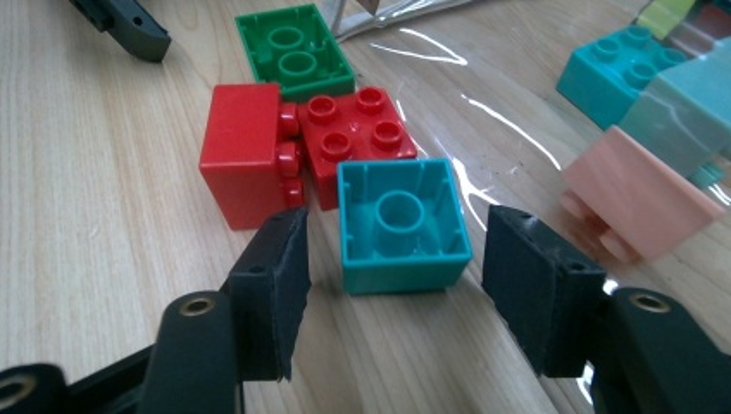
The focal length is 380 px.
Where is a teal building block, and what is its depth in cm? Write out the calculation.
Location: (404, 242)
Opposite edges: (402, 161), (408, 290)
Size in the image = √((408 - 402)² + (290 - 161)²) = 129 px
Physical size ≈ 3.6 cm
Distance = focal length × physical size / size in the image = 380 × 3.6 / 129 = 10.6 cm
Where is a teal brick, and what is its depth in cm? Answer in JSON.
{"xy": [612, 66], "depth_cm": 14.0}
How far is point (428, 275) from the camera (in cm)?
9.6
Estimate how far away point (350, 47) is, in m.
0.170
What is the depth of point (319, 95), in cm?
11.8
